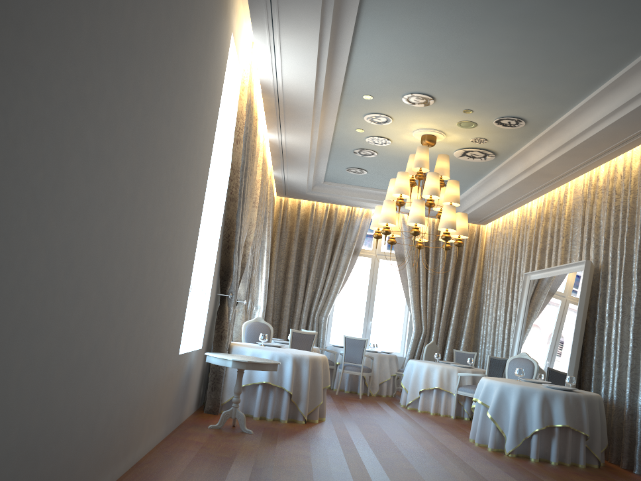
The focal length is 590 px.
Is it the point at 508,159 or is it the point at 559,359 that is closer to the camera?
the point at 559,359

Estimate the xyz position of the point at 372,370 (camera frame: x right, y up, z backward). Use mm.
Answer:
(1010, -2527, -11382)

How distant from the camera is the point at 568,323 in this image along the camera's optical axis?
852 centimetres

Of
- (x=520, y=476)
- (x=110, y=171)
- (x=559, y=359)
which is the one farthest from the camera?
(x=559, y=359)

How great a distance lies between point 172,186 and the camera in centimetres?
442

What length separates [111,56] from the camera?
285cm

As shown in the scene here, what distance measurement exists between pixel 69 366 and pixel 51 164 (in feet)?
3.40

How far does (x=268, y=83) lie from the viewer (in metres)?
7.24

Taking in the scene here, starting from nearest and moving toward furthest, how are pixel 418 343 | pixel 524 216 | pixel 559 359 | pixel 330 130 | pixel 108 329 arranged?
1. pixel 108 329
2. pixel 559 359
3. pixel 330 130
4. pixel 524 216
5. pixel 418 343

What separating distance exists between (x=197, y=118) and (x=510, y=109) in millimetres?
4513

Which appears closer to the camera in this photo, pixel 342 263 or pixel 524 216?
pixel 524 216

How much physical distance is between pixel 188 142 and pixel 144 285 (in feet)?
4.38

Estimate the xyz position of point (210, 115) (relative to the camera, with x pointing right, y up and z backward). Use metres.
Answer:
(-1.03, 1.17, -5.53)

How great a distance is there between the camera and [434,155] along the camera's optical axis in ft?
32.8

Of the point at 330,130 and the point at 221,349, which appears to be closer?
the point at 221,349

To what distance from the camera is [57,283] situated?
258cm

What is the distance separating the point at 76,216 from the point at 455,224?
20.6ft

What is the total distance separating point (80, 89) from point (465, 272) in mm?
12013

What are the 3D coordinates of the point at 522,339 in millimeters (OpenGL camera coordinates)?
(3480, -1709, -10102)

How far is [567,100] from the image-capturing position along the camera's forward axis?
7171mm

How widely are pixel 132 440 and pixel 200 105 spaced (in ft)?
8.98

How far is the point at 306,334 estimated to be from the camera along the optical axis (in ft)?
30.6

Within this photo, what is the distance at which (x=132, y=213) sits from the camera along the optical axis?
352 centimetres
